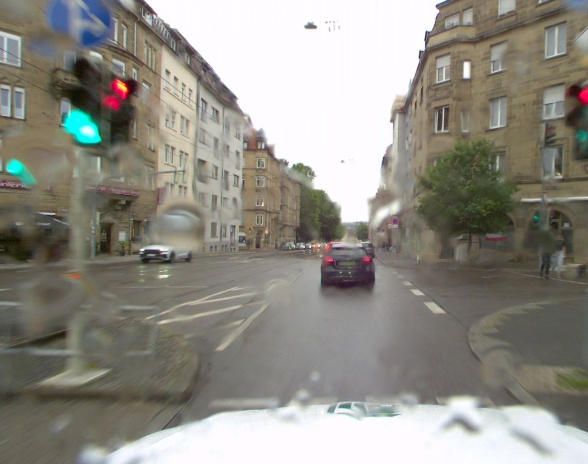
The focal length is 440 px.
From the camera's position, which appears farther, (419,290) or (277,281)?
(277,281)

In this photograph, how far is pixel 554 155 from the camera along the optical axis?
23.4 meters

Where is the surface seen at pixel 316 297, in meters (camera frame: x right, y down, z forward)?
(0.67, 1.68, 11.41)

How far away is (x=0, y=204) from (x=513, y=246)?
32283 millimetres

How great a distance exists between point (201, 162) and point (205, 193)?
3615 mm

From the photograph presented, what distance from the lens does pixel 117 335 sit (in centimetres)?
674

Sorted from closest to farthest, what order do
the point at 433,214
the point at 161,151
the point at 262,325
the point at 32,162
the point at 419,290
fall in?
the point at 262,325, the point at 419,290, the point at 433,214, the point at 32,162, the point at 161,151

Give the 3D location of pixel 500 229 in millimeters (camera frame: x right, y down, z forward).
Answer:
(10754, -131, 21403)

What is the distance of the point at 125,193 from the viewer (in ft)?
114

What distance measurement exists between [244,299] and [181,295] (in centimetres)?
196

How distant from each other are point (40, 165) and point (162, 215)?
12.1 meters

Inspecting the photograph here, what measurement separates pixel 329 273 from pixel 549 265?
8077 mm

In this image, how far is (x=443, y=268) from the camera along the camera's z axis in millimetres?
22209

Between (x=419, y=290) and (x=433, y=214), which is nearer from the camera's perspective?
(x=419, y=290)

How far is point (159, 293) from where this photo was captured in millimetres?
13027

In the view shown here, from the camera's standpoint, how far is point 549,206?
2356 centimetres

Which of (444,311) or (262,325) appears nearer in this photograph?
(262,325)

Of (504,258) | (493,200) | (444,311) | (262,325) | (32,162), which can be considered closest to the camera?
(262,325)

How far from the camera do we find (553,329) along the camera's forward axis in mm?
6031

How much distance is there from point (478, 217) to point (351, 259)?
436 inches

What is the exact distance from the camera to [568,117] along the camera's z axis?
4321 mm

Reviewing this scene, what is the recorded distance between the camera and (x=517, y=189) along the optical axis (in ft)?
71.7

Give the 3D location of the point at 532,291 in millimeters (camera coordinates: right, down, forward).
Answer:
(6221, 1520, 10622)
